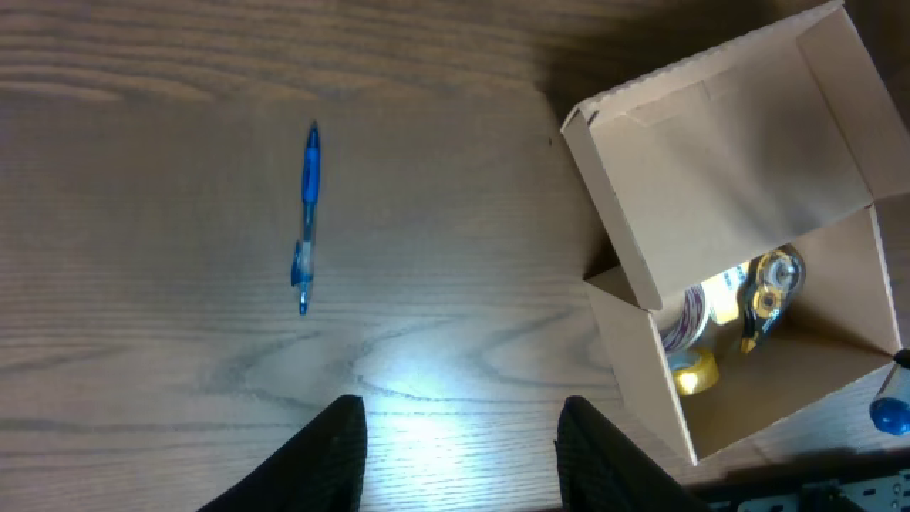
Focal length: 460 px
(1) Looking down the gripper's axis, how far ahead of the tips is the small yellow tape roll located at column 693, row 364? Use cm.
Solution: 24.3 centimetres
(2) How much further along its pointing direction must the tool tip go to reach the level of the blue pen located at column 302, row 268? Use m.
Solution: 0.246 metres
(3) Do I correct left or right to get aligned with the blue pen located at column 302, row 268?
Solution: left
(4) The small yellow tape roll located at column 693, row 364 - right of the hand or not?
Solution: yes
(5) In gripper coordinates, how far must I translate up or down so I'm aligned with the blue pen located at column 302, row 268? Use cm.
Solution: down by 9.3 centimetres
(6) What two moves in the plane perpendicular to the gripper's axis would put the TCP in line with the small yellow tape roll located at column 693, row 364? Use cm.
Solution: right by 20.2 centimetres, down by 18.4 centimetres
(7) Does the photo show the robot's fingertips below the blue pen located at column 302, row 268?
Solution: yes
